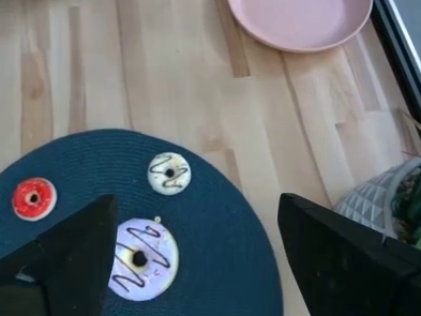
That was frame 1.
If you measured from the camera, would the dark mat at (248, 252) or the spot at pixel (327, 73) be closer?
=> the dark mat at (248, 252)
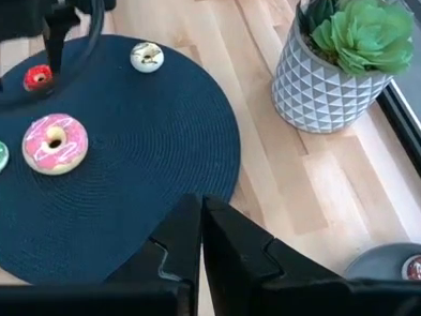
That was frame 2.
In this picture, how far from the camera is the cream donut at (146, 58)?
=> 50.4 cm
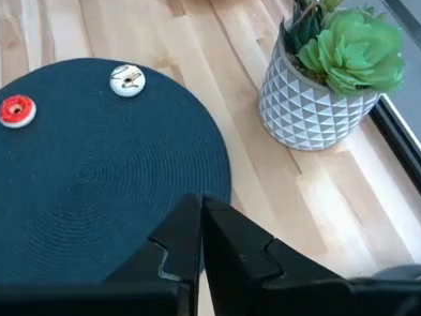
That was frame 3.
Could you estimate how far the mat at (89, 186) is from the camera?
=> 42.4 cm
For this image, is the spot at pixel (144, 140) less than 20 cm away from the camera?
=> no
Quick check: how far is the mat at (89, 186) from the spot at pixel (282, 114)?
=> 25.3 cm
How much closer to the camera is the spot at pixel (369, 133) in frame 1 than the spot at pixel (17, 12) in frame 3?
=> 10.1 cm
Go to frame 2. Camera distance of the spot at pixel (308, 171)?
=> 46.8 cm
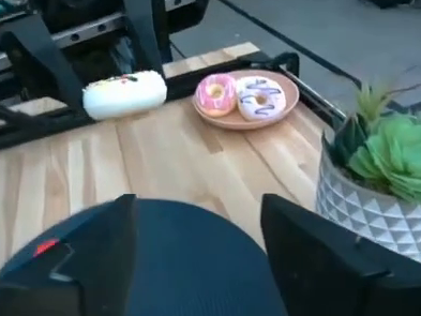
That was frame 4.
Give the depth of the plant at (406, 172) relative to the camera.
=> 31.5 cm
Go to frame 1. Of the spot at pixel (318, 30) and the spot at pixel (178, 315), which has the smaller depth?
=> the spot at pixel (178, 315)
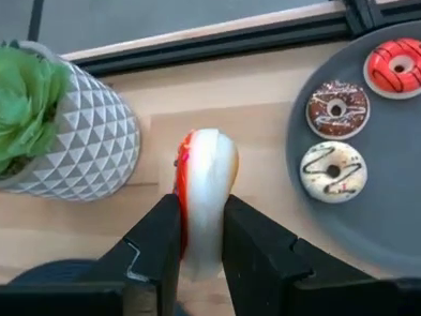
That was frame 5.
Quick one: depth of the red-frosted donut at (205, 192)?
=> 9.4 cm
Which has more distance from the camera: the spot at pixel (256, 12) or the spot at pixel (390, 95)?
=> the spot at pixel (256, 12)
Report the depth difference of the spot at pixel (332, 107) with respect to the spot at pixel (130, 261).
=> 23.7 cm
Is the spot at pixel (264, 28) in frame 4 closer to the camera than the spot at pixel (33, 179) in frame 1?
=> no
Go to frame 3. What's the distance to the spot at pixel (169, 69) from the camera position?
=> 51.9 cm
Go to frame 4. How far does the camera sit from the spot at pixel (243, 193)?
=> 51.5 cm
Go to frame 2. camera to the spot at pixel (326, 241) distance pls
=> 42.9 cm
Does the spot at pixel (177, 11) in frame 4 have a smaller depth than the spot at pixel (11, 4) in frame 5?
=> yes
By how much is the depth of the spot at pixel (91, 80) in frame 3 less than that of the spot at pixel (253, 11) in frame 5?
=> 81.4 cm
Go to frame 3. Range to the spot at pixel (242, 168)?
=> 45.6 cm
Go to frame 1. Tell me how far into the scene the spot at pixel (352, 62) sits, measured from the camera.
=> 48.2 cm
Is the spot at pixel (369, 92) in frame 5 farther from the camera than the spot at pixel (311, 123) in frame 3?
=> no
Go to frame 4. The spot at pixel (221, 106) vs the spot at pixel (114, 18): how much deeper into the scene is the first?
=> 40.5 cm
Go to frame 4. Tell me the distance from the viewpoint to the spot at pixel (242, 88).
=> 64.1 cm
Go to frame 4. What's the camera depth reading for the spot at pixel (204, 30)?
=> 333.6 cm
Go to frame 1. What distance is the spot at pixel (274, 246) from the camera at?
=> 39.9 cm
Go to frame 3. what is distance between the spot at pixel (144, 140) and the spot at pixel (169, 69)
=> 12.9 cm
